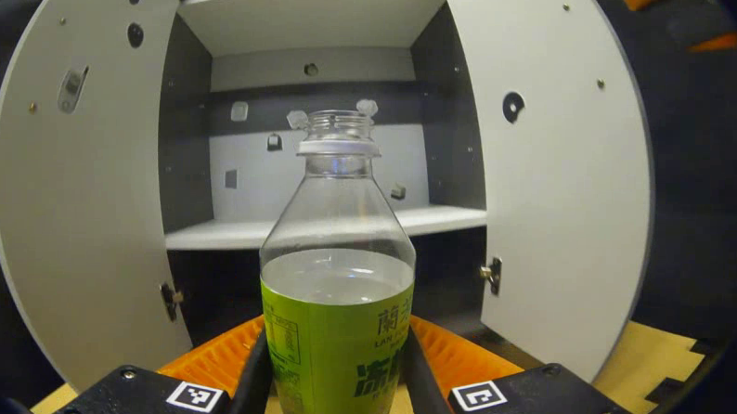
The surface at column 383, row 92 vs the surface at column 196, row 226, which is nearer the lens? the surface at column 196, row 226
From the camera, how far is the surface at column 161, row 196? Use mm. 327mm
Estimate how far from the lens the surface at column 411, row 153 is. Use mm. 656mm
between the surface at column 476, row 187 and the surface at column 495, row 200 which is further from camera the surface at column 476, row 187
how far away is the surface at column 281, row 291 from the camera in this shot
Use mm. 92mm
